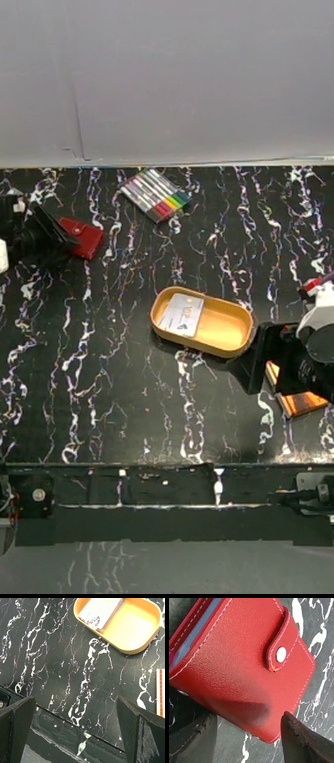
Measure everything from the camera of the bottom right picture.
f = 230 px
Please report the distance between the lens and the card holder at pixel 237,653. About 12.2cm.
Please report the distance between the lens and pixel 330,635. About 23.1cm.
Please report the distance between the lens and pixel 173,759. About 7.1cm.
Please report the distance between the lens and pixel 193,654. About 10.4cm.
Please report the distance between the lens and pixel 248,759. About 18.9cm.
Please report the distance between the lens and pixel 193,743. About 9.3cm.
